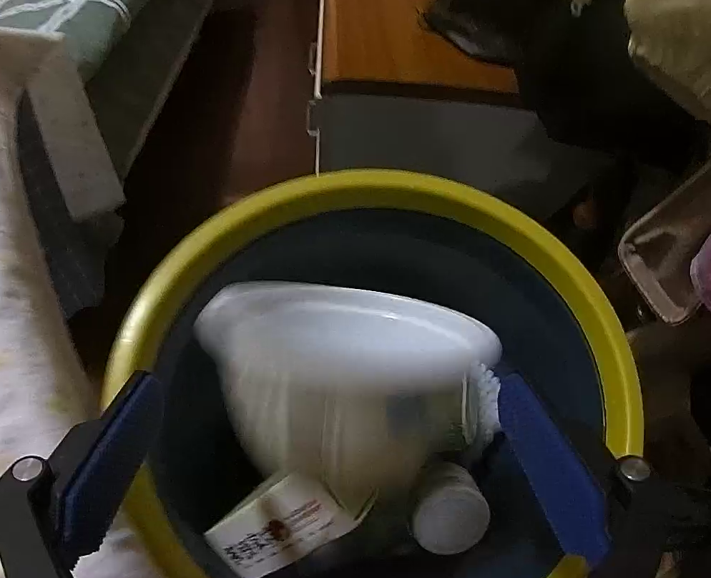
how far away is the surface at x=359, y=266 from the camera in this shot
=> 242 millimetres.
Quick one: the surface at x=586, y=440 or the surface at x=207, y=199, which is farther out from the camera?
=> The surface at x=207, y=199.
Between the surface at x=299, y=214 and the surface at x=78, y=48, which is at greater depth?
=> The surface at x=78, y=48.
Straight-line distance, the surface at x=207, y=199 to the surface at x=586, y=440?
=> 1164 millimetres.
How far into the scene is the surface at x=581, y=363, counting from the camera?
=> 203 millimetres.
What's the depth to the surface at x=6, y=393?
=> 106 millimetres.
